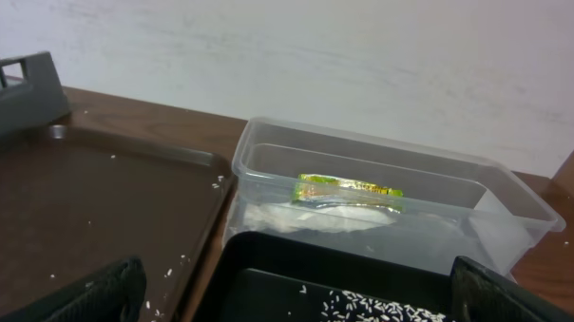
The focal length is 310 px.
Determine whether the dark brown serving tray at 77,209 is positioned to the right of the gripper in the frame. No.
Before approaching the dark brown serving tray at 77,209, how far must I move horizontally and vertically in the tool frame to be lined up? To center the dark brown serving tray at 77,209 on the tool axis, the gripper moves 23 cm to the left and 10 cm down.
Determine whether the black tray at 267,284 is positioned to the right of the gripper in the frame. No.
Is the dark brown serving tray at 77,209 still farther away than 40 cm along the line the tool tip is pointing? No.
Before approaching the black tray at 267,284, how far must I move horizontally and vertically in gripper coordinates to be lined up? Aligning the claw with the black tray at 267,284 in the tool frame takes 2 cm to the left and 15 cm down.
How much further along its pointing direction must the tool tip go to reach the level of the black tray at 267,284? The gripper's remaining advance to be level with the black tray at 267,284 is 15 cm.
